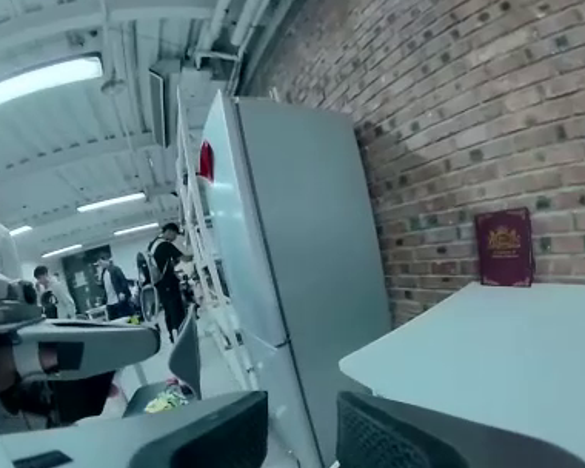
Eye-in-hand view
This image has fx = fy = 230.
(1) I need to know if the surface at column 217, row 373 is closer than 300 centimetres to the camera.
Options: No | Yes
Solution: Yes
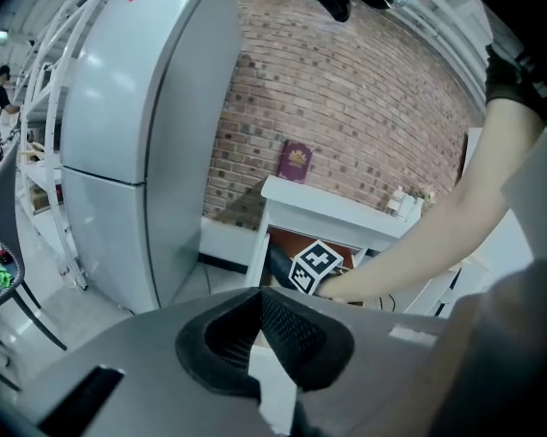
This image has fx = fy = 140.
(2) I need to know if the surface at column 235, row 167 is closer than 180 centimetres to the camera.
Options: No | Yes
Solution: Yes
